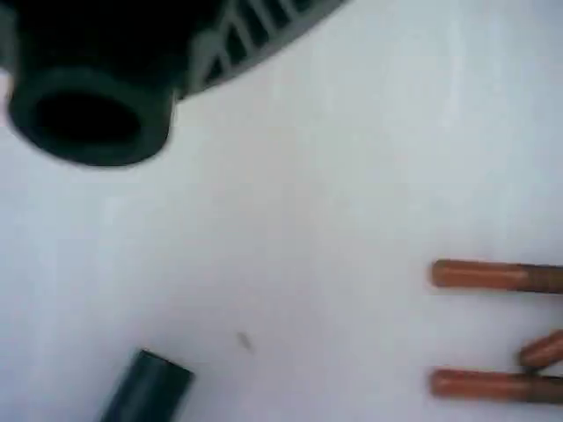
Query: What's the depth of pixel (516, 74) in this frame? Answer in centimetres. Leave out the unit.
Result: 23.0
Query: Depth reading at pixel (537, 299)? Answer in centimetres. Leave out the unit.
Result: 22.9
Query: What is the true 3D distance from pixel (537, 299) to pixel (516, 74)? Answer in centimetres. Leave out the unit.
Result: 13.0
